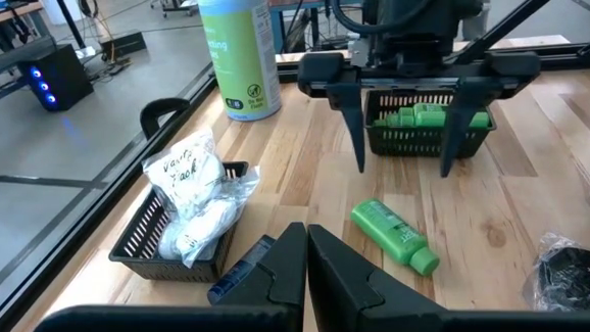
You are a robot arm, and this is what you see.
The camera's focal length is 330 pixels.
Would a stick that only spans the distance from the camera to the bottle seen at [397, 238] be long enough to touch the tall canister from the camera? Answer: no
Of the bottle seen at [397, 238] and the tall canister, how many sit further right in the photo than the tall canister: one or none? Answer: one
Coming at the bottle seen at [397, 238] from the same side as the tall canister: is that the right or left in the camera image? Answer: left
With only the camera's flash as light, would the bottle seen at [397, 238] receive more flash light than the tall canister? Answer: yes
